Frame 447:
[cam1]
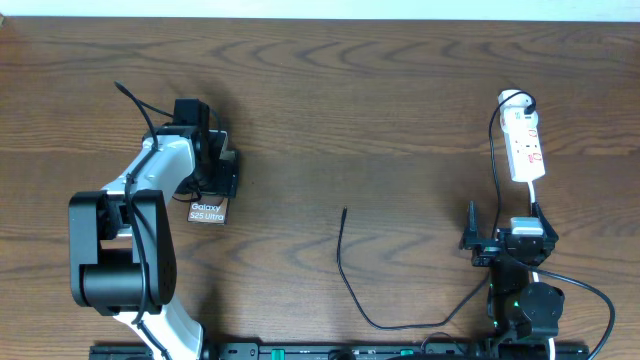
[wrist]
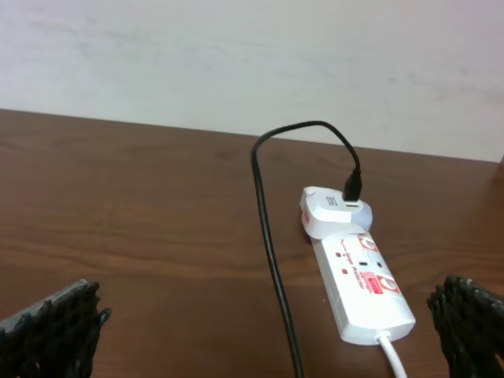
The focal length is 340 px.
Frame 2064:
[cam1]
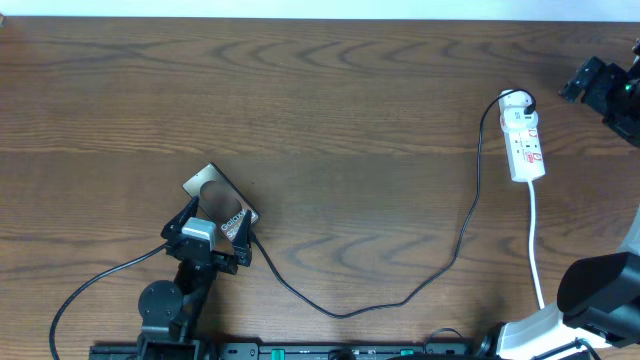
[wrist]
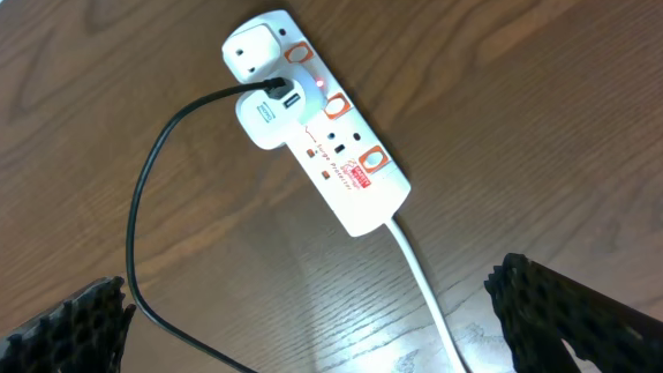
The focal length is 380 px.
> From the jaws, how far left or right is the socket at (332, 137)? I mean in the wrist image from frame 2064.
Close to 3.0 cm to the right.
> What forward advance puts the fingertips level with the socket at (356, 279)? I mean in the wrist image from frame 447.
Roughly 16.9 cm.
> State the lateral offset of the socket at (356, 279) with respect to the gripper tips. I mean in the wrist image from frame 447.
8.5 cm to the right, roughly.
